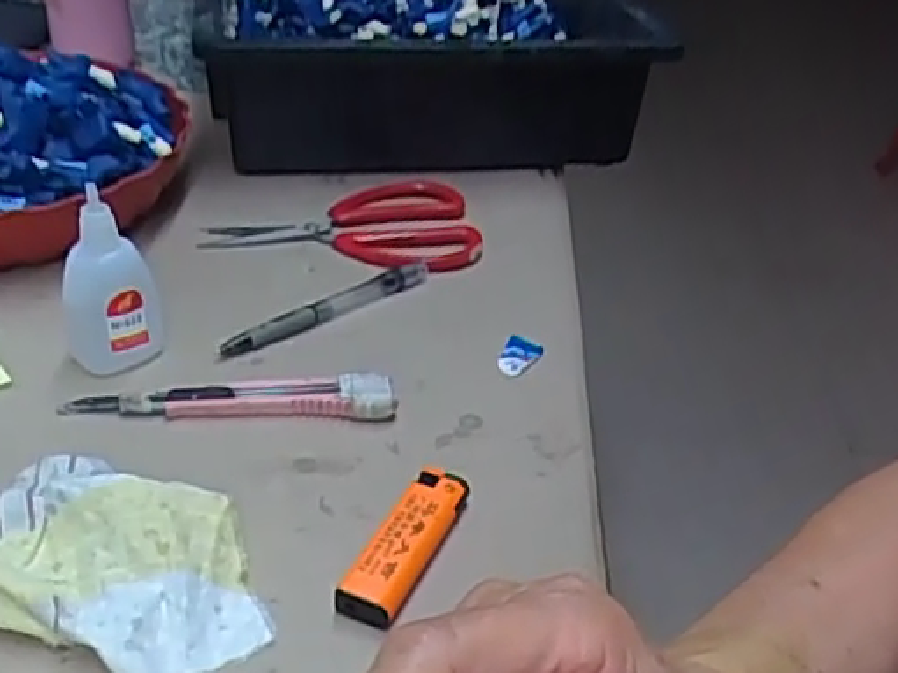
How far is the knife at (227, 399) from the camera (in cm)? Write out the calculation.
Edge pixels: (65, 403), (398, 403)
Actual size across the line of sight ≈ 15.6 cm
Size in the image = 398 − 65 = 333 px
Focal length ≈ 1010 px
Distance = focal length × actual size / size in the image = 1010 × 15.6 / 333 = 47.3 cm
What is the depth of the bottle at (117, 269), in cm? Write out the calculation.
Edge pixels: (88, 183), (120, 373)
Actual size across the line of sight ≈ 9.1 cm
Size in the image = √((120 − 88)² + (373 − 183)²) = 193 px
Distance = focal length × actual size / size in the image = 1010 × 9.1 / 193 = 47.6 cm
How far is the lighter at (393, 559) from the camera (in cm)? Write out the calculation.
Edge pixels: (451, 473), (353, 620)
Actual size across the line of sight ≈ 7.1 cm
Size in the image = √((451 − 353)² + (620 − 473)²) = 177 px
Distance = focal length × actual size / size in the image = 1010 × 7.1 / 177 = 40.5 cm
